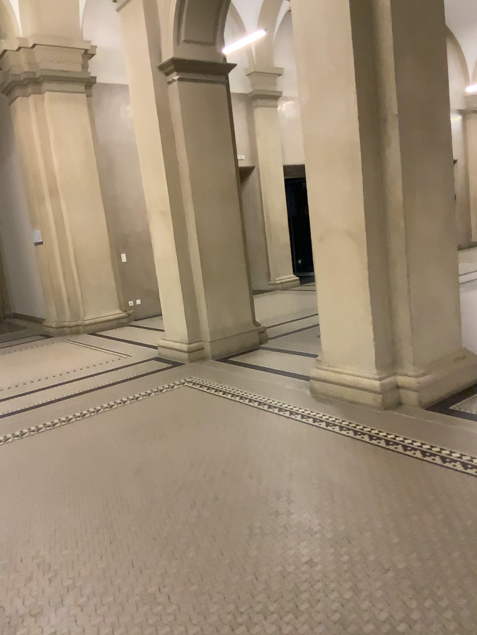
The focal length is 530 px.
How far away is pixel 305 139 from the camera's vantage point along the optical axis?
3.96 m

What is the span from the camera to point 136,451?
11.5ft

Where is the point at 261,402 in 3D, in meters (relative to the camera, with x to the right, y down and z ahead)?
(0.19, 0.73, 4.22)

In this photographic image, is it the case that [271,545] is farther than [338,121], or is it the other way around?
[338,121]

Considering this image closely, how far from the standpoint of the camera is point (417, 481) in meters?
2.72

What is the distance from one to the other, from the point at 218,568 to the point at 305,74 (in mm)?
3268

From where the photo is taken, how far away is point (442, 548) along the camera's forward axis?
7.11ft

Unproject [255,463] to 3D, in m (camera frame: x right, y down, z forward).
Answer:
(0.11, 0.91, 3.12)

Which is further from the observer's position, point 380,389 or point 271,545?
point 380,389

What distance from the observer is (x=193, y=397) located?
453 cm

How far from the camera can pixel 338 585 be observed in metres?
2.02

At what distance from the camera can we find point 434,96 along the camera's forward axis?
3.77m

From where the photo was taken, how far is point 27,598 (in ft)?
7.05

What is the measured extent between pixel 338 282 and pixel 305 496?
181 cm

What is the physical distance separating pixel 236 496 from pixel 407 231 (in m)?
2.27

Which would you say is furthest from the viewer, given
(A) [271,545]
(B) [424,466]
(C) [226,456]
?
(C) [226,456]

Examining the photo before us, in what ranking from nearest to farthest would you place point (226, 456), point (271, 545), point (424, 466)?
point (271, 545) → point (424, 466) → point (226, 456)

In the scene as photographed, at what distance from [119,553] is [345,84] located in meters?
3.25

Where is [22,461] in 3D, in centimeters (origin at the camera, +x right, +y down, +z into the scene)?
(-147, 103, 359)

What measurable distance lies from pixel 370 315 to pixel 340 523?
1762 mm

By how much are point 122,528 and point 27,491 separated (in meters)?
0.87

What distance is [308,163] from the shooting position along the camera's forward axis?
4012 mm
